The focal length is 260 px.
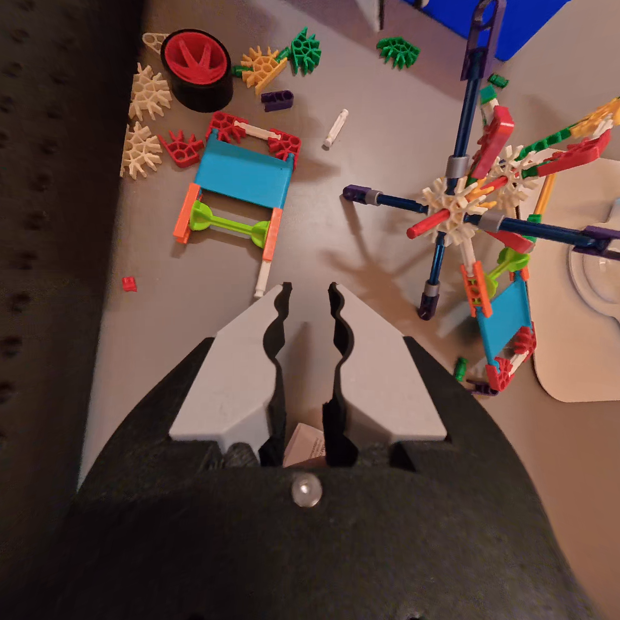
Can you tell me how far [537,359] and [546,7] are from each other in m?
0.281

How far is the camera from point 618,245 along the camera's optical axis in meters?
0.222

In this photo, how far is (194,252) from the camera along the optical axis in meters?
0.172

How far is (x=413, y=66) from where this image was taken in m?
0.228

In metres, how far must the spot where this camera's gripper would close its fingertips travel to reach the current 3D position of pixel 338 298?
0.036

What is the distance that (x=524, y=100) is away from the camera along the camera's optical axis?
0.816 ft

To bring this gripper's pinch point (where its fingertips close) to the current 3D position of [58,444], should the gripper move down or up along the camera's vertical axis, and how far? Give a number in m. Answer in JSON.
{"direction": "down", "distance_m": 0.083}

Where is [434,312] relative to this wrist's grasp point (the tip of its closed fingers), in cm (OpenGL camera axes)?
(9.1, -1.7, -3.9)

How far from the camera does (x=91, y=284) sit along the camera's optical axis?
5.80 inches

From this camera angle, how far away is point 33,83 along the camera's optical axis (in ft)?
0.472

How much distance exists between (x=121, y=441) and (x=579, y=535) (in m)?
0.322

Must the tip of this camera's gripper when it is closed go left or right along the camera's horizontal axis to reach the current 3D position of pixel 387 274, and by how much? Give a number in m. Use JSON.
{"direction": "right", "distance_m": 0.059}

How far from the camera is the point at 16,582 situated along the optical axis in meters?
0.119

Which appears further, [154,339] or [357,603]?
[154,339]

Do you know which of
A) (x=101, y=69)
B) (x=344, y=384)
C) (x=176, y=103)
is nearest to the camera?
(x=344, y=384)

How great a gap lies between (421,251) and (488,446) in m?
0.172

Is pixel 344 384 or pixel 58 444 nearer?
pixel 344 384

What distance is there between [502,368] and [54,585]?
0.226 meters

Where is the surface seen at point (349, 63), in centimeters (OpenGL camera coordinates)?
(3.3, 20.4, -21.5)

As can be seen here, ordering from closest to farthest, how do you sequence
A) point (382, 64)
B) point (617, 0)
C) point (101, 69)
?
1. point (101, 69)
2. point (382, 64)
3. point (617, 0)

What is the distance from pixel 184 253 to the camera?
6.73 inches

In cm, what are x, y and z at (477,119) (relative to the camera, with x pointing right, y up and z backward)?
(15.1, 17.2, -23.5)

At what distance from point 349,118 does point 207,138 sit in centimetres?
11.2

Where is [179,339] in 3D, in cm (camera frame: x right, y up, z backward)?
(-8.2, -1.9, -16.3)

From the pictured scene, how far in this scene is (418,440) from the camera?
0.204 ft

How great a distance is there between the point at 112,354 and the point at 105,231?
0.241 feet
